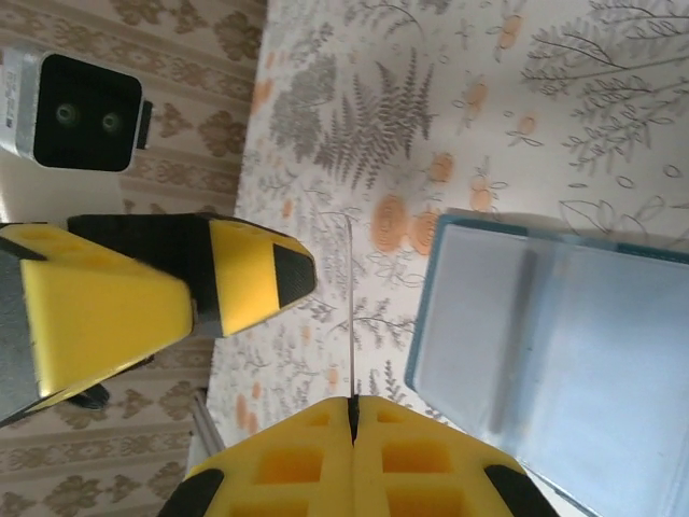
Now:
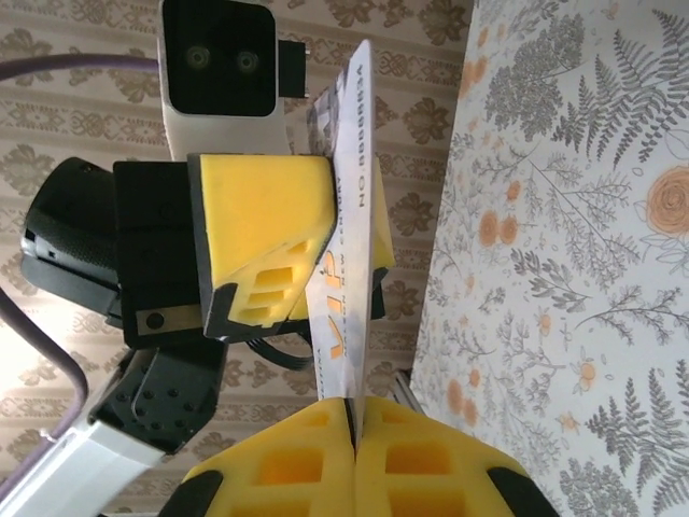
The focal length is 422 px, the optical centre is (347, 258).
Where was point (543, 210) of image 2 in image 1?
[306, 228]
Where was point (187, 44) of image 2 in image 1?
moved
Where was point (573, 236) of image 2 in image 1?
[325, 252]
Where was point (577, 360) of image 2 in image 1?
[326, 366]
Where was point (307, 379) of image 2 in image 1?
[87, 412]
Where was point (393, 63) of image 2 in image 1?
[186, 71]
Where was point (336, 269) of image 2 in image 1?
moved
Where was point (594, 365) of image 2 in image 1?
[337, 370]
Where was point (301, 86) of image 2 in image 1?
moved
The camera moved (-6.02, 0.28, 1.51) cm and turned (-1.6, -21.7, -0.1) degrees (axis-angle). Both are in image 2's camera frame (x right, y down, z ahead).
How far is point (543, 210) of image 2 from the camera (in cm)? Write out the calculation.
Match in image 1: (306, 228)
Lens distortion: small
Without the rotation = (306, 228) rotated by (1.6, 21.7, 0.1) degrees = (469, 215)
Parallax in x = 469 − 543 = -74 px
Pixels from centre = 469 − 347 = 122 px
Depth = (focal length × move right − pixels from centre × move ahead) / parallax = (422 × (-6.02) − 122 × 1.51) / (-74) = (-2540.44 − 184.22) / (-74) = -2724.66 / (-74) = 36.8 cm
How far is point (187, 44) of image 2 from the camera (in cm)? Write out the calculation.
Match in image 1: it moved, so can't triangulate
Depth by eye ≈ 15.0 cm
